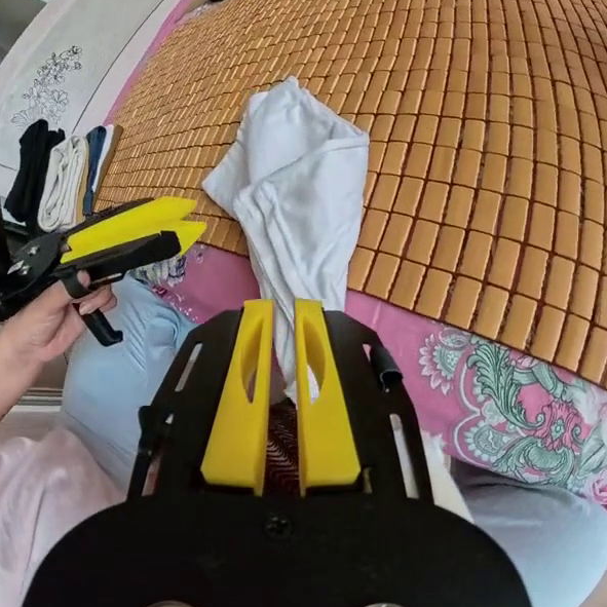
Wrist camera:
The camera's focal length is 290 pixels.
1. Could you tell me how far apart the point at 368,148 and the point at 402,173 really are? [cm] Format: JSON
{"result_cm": 4.5}
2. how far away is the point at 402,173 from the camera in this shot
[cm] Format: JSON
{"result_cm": 23.2}
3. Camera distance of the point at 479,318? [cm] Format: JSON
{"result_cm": 18.6}
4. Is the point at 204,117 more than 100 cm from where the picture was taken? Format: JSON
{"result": false}
